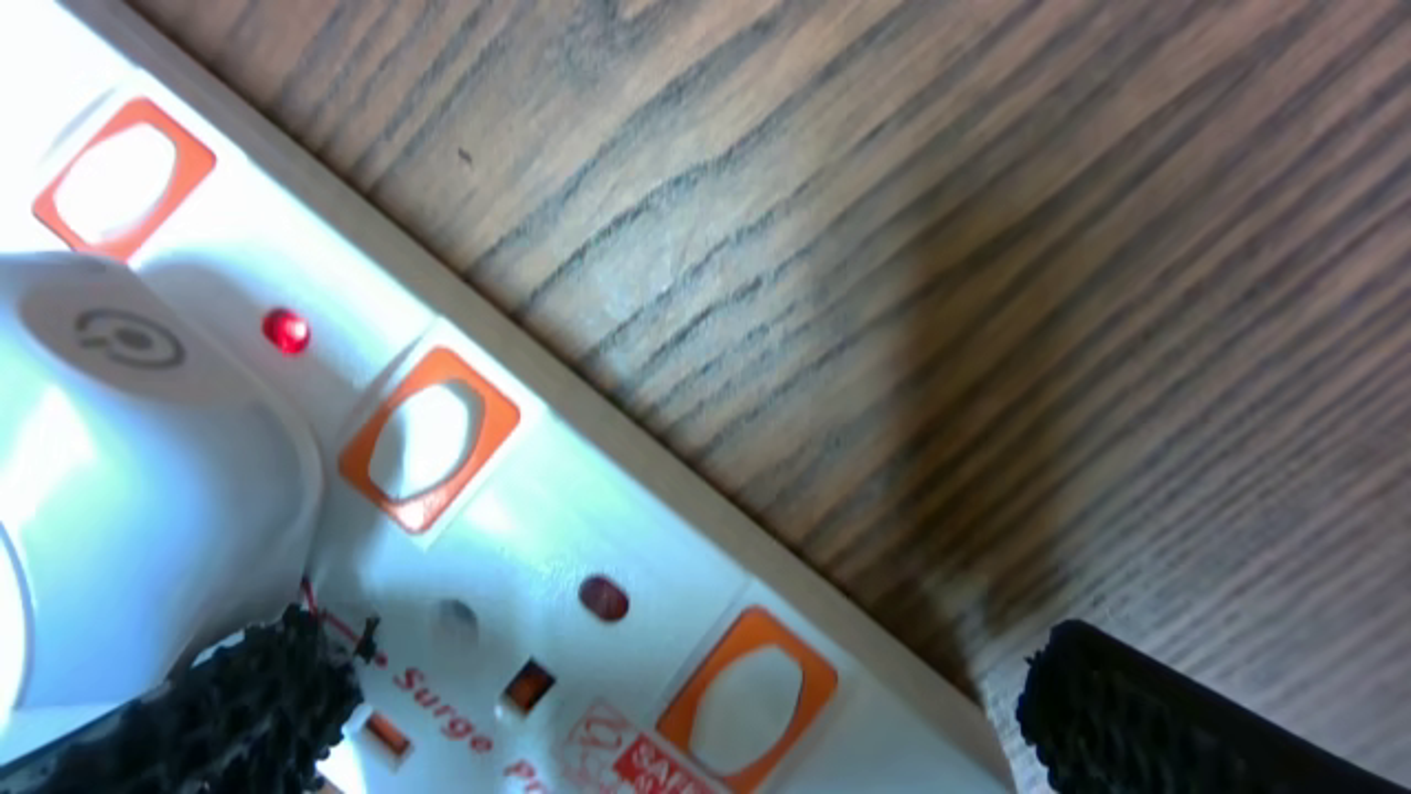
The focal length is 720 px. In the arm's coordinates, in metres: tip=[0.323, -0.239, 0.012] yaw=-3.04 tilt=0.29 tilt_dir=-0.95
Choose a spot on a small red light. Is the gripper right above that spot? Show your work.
Small red light: at (287, 327)
Going straight down, the gripper lands at: (697, 656)
Error right in the image ≈ -0.054 m
Error up in the image ≈ 0.043 m
Image right, in the arm's axes = (cos(yaw), sin(yaw)) = (cos(-3.04), sin(-3.04)) = (-0.995, -0.101)
Image up, in the arm's axes = (-sin(yaw), cos(yaw)) = (0.101, -0.995)
Move = error right · image right + error up · image up = -0.054 · (-0.995, -0.101) + 0.043 · (0.101, -0.995) = (0.058, -0.037) m
Goal = tip + move = (0.323, -0.239) + (0.058, -0.037) = (0.381, -0.276) m
Distance to move = √(0.058² + (-0.037)²) = 0.069 m
Lined up (within 0.02 m)? 0.069 ≥ 0.02, so no
